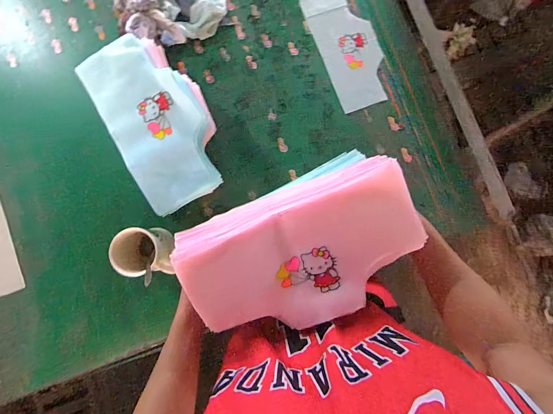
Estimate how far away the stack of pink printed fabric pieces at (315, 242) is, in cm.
41.9
